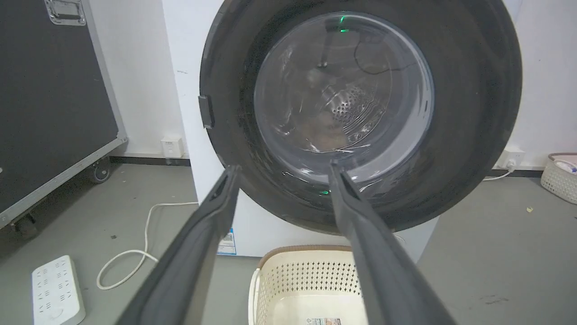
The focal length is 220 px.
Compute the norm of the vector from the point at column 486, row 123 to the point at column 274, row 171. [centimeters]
37.5 centimeters
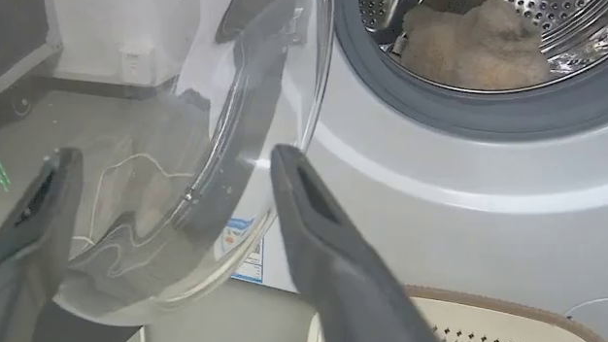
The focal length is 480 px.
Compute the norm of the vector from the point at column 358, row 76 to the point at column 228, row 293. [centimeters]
39.3 centimeters
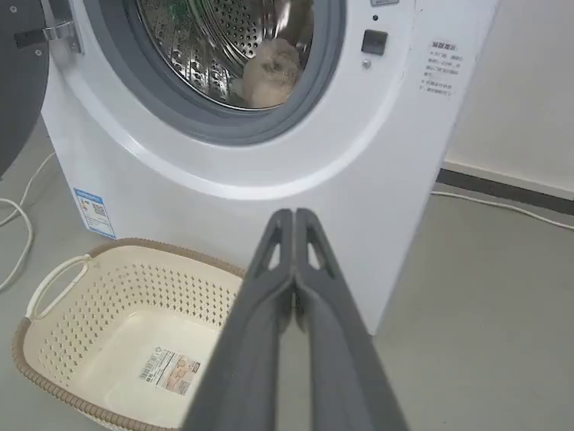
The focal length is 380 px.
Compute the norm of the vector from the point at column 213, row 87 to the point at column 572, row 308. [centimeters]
83.8 centimeters
